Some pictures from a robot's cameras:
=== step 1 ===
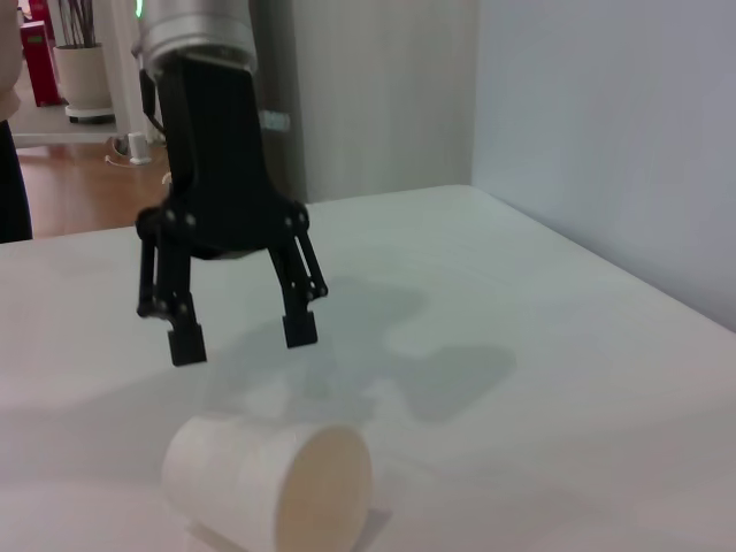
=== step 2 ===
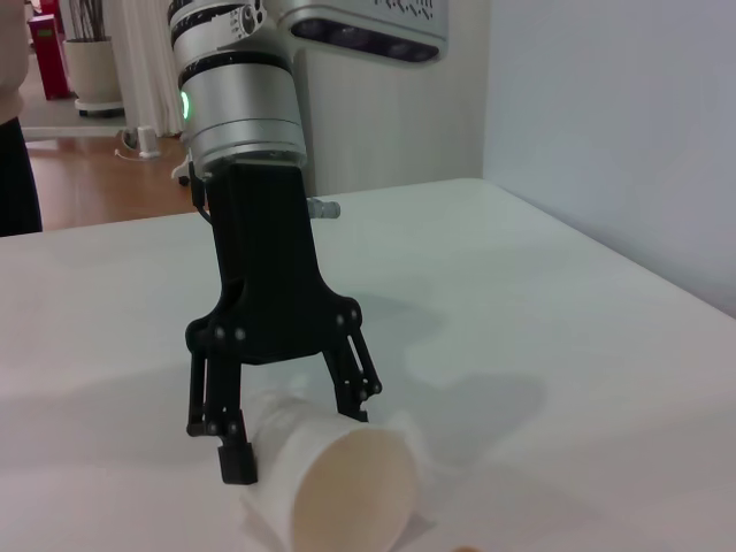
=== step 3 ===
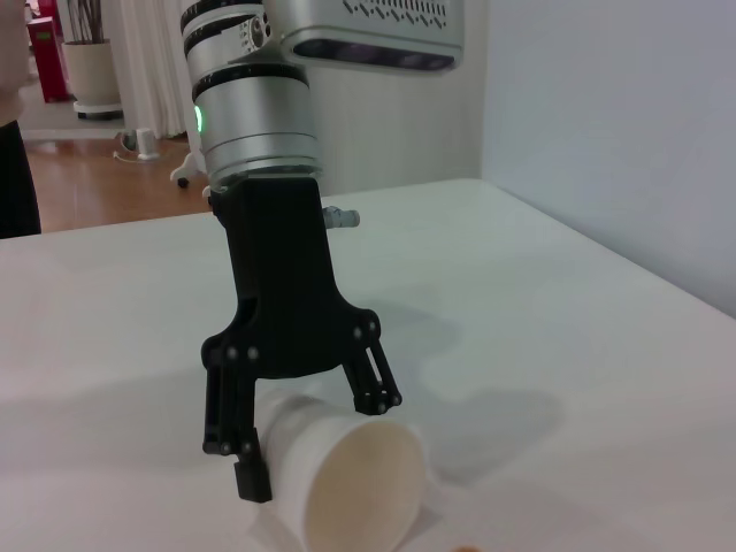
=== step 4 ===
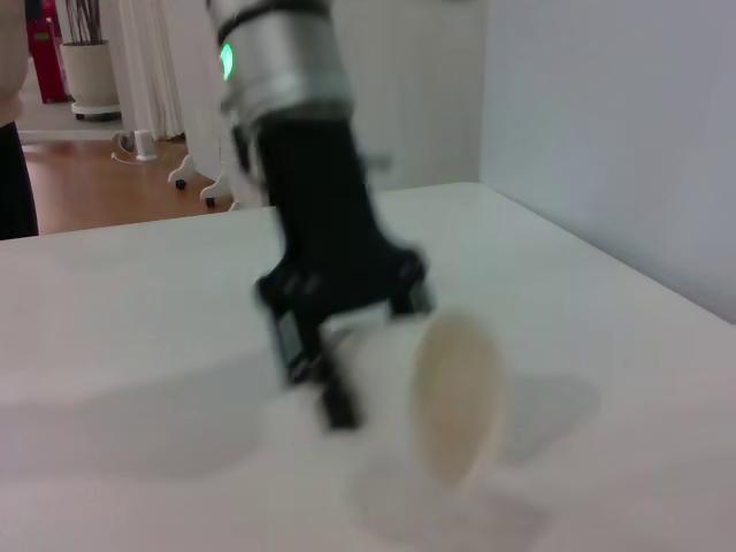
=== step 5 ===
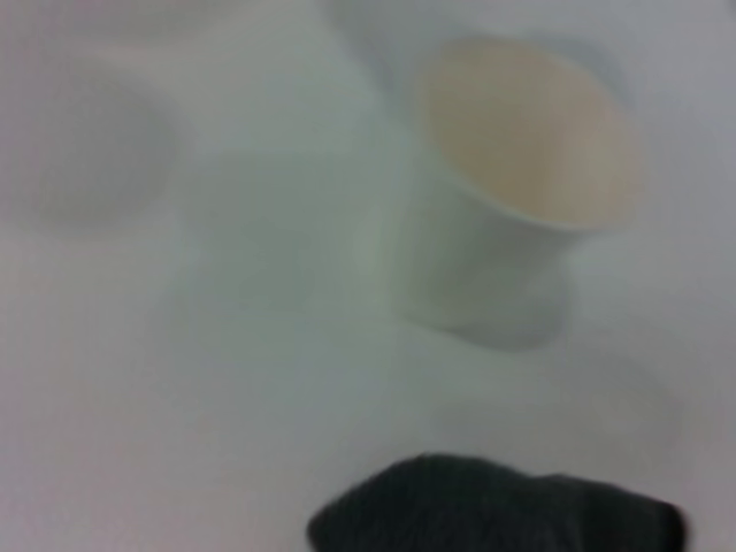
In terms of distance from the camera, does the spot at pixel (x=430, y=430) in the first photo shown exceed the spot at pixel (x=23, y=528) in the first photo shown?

yep

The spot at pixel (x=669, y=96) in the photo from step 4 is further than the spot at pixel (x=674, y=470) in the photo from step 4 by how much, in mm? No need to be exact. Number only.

174

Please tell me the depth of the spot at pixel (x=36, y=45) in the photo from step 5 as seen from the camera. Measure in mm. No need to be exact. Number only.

266

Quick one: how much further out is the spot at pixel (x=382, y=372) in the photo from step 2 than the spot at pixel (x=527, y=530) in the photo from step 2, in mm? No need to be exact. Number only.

128

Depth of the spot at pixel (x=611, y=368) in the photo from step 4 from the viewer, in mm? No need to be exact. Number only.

485

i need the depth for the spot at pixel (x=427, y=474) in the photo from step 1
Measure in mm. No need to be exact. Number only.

392

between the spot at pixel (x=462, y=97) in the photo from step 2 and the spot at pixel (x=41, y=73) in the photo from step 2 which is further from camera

spot at pixel (x=41, y=73) in the photo from step 2

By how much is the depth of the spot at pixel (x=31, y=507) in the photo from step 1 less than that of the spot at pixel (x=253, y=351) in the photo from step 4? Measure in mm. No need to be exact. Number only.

138

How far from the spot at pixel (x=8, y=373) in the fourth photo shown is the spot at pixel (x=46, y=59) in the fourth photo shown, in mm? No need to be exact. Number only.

3520

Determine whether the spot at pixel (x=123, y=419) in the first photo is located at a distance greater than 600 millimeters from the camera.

nope

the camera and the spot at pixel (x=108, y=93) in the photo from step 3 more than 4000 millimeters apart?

nope

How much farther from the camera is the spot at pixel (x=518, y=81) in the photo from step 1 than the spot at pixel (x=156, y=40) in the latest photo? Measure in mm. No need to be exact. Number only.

457

